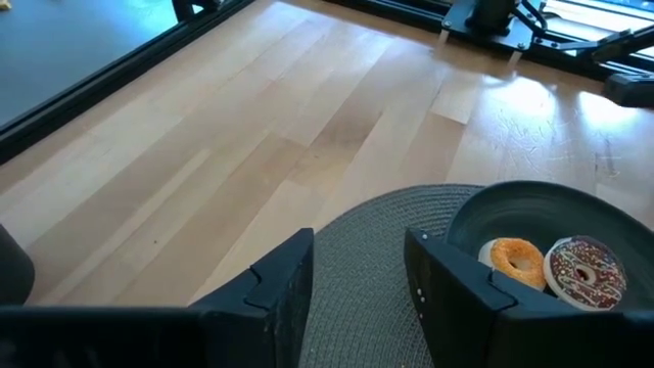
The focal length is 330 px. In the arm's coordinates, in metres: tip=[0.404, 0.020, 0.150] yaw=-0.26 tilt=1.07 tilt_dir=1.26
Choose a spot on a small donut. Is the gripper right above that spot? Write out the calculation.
Small donut: pixel (585, 271)
Going straight down, the gripper lands at: (327, 359)
Offset right in the picture ≈ 0.175 m
Offset up in the picture ≈ 0.047 m
Picture right, in the arm's axes = (cos(yaw), sin(yaw)) = (cos(-0.26), sin(-0.26)) = (0.966, -0.257)
Picture up, in the arm's axes = (-sin(yaw), cos(yaw)) = (0.257, 0.966)
Move = offset right · picture right + offset up · picture up = 0.175 · (0.966, -0.257) + 0.047 · (0.257, 0.966) = (0.181, 0.000) m
Target = tip + move = (0.404, 0.020) + (0.181, 0.000) = (0.585, 0.020) m
Length of the move = √(0.181² + 0.000²) = 0.181 m
Lined up (within 0.02 m)? 0.181 ≥ 0.02, so no
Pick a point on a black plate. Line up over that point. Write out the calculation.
Black plate: pixel (542, 213)
Going straight down, the gripper lands at: (327, 359)
Offset right in the picture ≈ 0.188 m
Offset up in the picture ≈ 0.114 m
Picture right, in the arm's axes = (cos(yaw), sin(yaw)) = (cos(-0.26), sin(-0.26)) = (0.966, -0.257)
Picture up, in the arm's axes = (-sin(yaw), cos(yaw)) = (0.257, 0.966)
Move = offset right · picture right + offset up · picture up = 0.188 · (0.966, -0.257) + 0.114 · (0.257, 0.966) = (0.211, 0.062) m
Target = tip + move = (0.404, 0.020) + (0.211, 0.062) = (0.615, 0.082) m
Length of the move = √(0.211² + 0.062²) = 0.220 m
Lined up before the move (within 0.02 m)? 0.220 ≥ 0.02, so no
